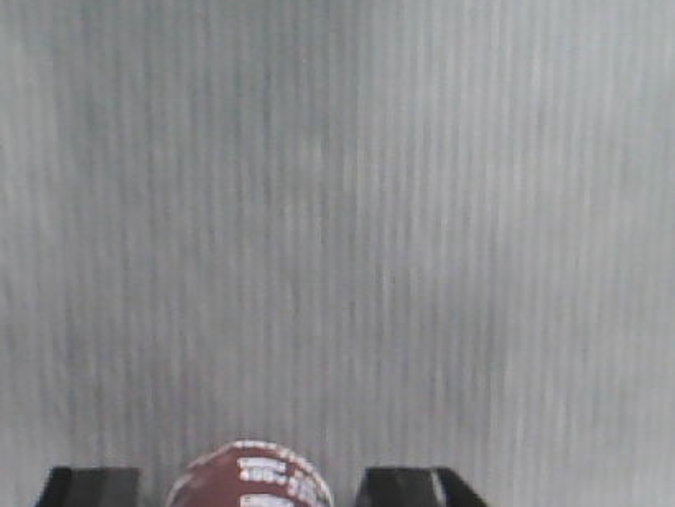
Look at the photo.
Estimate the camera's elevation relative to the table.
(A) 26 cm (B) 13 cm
(B) 13 cm
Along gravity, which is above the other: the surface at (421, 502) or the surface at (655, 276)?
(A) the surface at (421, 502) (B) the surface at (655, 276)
(A) the surface at (421, 502)
